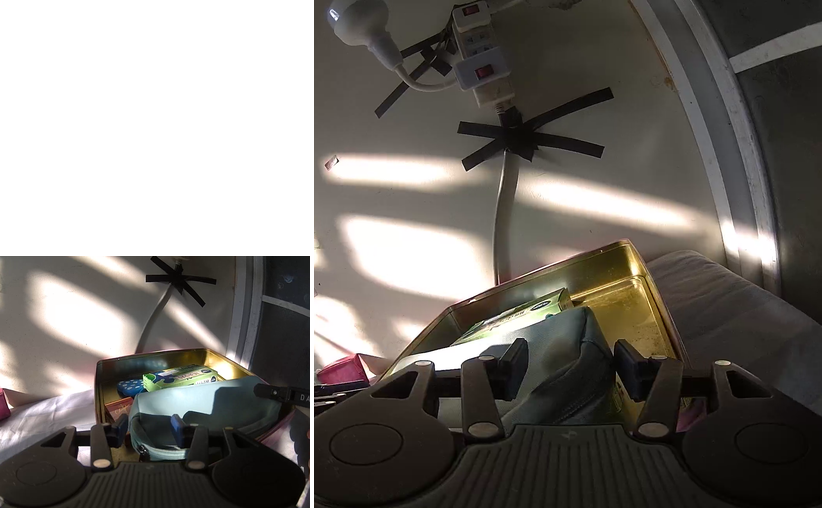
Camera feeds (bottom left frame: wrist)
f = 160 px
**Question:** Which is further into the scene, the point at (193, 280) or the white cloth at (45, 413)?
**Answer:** point at (193, 280)

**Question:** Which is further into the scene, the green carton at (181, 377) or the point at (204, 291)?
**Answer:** point at (204, 291)

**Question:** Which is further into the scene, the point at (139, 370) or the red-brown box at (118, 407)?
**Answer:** point at (139, 370)

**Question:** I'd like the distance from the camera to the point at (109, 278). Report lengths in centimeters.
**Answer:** 27.5

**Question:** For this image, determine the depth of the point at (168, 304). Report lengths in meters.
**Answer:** 0.368

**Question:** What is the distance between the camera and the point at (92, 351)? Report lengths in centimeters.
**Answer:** 33.9

